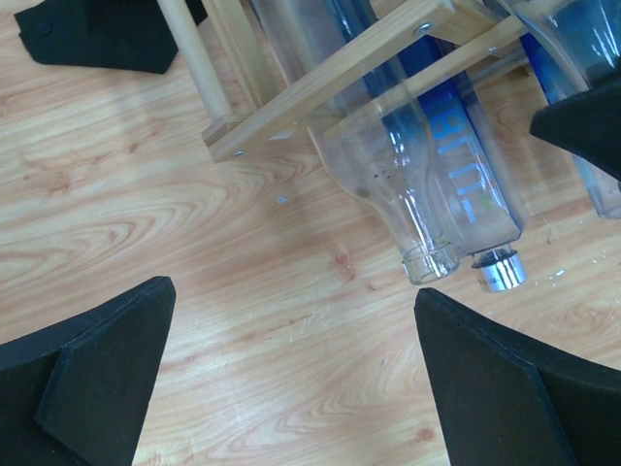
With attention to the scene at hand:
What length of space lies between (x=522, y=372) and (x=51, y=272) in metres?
0.367

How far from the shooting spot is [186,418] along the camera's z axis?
34.9 cm

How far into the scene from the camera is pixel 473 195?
0.299 meters

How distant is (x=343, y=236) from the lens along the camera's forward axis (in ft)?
1.238

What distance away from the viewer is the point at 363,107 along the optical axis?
22.1cm

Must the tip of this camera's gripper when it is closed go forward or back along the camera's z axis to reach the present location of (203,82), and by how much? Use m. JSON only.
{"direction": "forward", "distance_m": 0.060}

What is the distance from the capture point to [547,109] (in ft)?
0.658

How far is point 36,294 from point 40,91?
6.79 inches

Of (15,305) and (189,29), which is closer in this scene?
(189,29)

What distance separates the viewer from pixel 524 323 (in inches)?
15.60

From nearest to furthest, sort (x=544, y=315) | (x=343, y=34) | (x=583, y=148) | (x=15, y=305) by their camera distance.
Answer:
(x=583, y=148) < (x=343, y=34) < (x=15, y=305) < (x=544, y=315)

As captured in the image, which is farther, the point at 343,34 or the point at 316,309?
the point at 316,309

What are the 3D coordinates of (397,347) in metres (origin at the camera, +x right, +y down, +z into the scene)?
(0.078, 0.103, 0.378)

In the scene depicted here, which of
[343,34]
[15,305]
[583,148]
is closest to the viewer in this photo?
[583,148]

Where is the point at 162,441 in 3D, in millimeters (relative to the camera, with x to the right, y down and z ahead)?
(-125, 176, 345)

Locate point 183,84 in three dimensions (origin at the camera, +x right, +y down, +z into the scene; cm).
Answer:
(-11.2, -13.0, 36.6)

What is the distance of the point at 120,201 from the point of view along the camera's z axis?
352 mm

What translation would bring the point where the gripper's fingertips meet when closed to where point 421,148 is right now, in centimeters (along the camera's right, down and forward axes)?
(6.7, -6.7, 8.5)

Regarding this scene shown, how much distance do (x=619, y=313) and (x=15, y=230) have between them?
0.556 meters

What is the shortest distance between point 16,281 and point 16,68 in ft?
0.594

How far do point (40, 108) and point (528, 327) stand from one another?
479 mm

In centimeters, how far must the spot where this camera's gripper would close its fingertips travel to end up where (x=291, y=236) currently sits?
22.3

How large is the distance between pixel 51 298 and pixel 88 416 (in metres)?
0.302

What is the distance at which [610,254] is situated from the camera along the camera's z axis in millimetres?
413

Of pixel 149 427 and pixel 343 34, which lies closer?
pixel 343 34

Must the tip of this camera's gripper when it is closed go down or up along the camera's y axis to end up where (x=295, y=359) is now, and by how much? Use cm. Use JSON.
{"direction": "down", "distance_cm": 9.1}

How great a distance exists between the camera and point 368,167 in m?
0.226
